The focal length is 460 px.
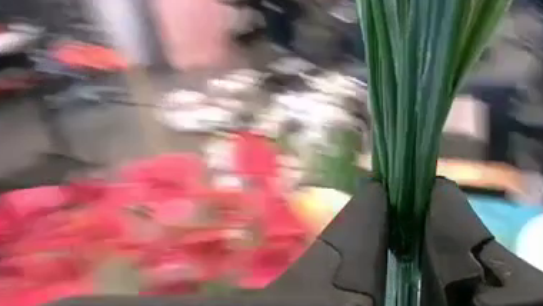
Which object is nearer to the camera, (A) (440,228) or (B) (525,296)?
(B) (525,296)

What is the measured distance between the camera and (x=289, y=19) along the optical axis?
4.15m

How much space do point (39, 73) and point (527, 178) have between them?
10.844 feet

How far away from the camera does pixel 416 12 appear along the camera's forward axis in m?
0.08

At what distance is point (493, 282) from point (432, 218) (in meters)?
0.02

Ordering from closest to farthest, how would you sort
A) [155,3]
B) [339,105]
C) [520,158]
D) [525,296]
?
[525,296] → [339,105] → [520,158] → [155,3]

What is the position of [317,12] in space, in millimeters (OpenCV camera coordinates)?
(419, -1265, 4073)

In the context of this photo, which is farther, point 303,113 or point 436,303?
point 303,113

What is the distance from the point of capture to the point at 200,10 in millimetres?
4164

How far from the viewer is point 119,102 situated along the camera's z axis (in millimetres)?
3794

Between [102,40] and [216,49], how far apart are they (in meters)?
0.98

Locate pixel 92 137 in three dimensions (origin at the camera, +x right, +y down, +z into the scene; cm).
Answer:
(-124.3, -11.6, 351.2)

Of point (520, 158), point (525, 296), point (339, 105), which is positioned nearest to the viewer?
point (525, 296)

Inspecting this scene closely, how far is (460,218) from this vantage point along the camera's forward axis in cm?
8.0

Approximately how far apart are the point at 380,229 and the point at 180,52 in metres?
4.35

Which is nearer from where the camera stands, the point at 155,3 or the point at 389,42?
the point at 389,42

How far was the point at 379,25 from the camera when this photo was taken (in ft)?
0.30

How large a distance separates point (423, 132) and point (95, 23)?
3.91 meters

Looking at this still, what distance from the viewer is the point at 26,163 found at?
10.634 feet

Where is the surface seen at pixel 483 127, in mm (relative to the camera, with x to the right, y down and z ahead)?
(474, -54, 974)

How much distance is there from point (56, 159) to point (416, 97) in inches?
139.96

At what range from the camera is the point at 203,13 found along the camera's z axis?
4.17 meters

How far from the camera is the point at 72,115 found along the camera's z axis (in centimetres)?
355.3
